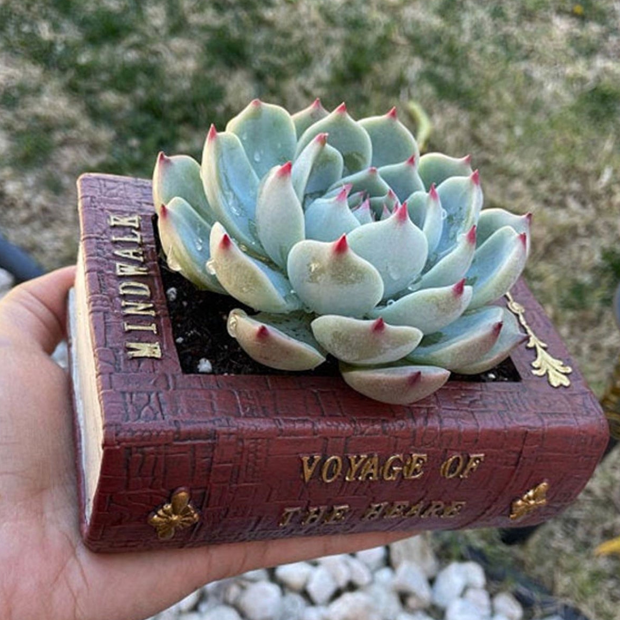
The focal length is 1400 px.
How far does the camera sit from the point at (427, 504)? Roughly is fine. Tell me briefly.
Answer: In this image, the depth of the point at (427, 504) is roughly 16 in.
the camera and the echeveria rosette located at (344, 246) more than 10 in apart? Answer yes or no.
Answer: Yes.
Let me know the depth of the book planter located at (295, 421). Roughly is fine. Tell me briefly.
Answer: Looking through the camera, the book planter located at (295, 421) is about 15 in away.
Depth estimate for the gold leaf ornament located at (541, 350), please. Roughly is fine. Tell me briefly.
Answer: The camera sees the gold leaf ornament located at (541, 350) at a depth of 17 in.
